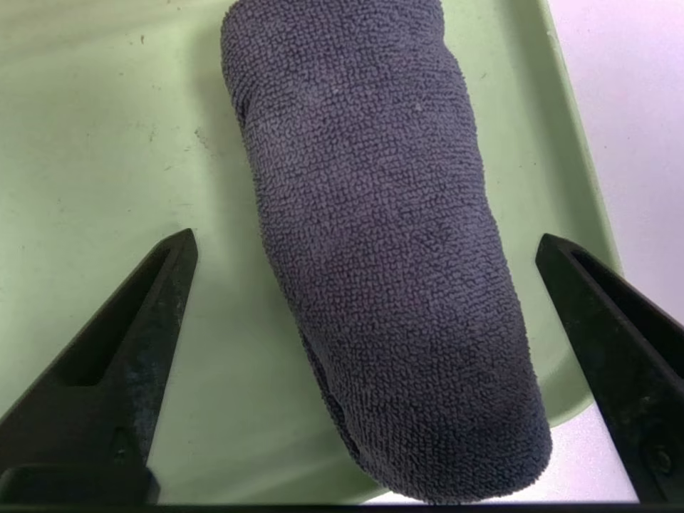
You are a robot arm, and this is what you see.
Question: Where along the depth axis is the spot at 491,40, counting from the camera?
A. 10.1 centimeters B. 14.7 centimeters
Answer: B

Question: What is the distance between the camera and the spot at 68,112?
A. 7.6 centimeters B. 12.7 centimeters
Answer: B

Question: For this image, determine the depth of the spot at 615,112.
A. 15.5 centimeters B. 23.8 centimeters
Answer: A

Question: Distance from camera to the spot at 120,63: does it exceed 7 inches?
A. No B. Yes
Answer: A

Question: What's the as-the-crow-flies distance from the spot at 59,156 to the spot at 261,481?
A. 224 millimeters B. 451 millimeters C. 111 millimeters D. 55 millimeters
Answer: C

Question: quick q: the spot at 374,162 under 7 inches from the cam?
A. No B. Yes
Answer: B

